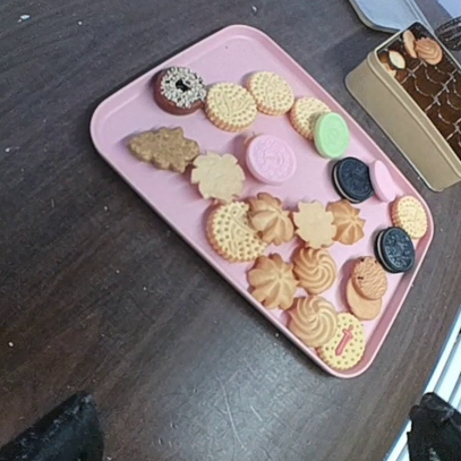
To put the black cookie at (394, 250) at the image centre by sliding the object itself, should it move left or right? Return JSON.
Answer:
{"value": "left"}
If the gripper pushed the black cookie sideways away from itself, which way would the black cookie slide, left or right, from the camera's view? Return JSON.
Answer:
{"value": "right"}
